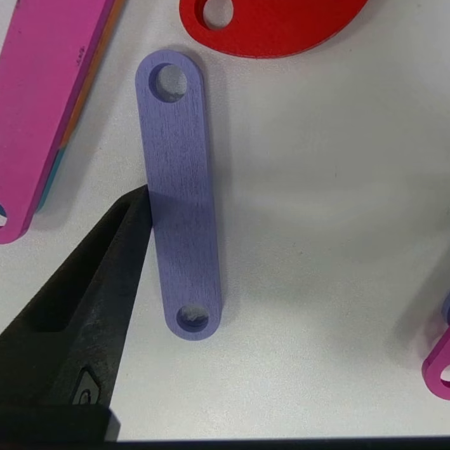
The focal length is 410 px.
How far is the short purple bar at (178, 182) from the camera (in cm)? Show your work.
Real span ≈ 8.8 cm
Edges: (167, 50), (193, 340)
Span in pixels = √((193 - 167)² + (340 - 50)²) = 291 px
Distance from the camera = focal length · real span / span in pixels = 410 · 8.8 / 291 = 12.4 cm
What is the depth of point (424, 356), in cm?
14.0
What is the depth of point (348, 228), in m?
0.128
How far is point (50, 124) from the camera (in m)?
0.109
